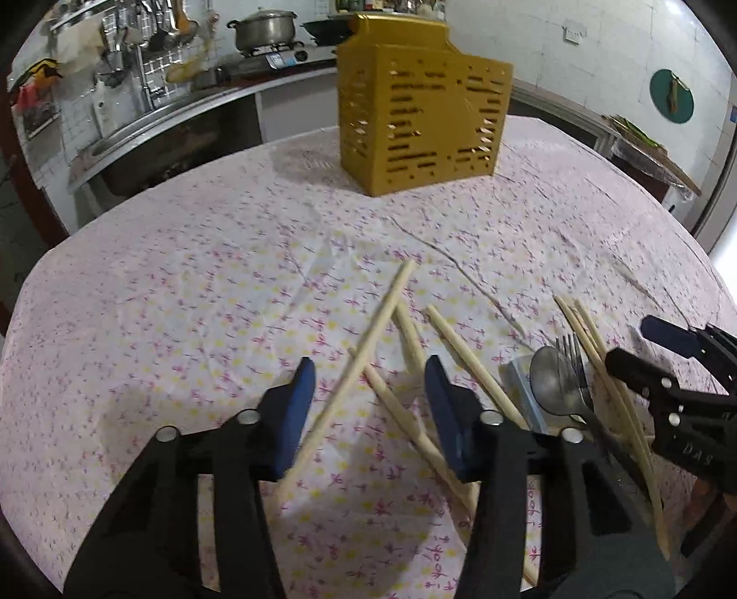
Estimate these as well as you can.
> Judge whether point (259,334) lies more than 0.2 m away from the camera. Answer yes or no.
no
